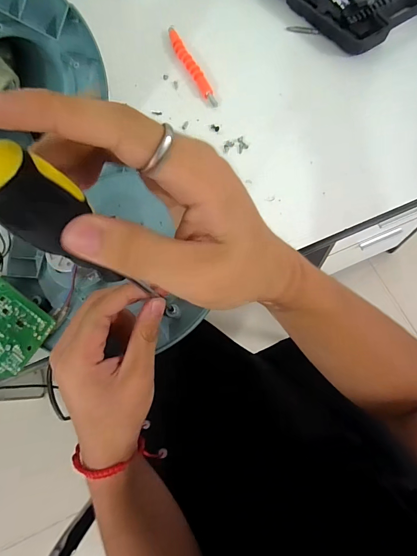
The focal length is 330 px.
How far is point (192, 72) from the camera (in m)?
0.470
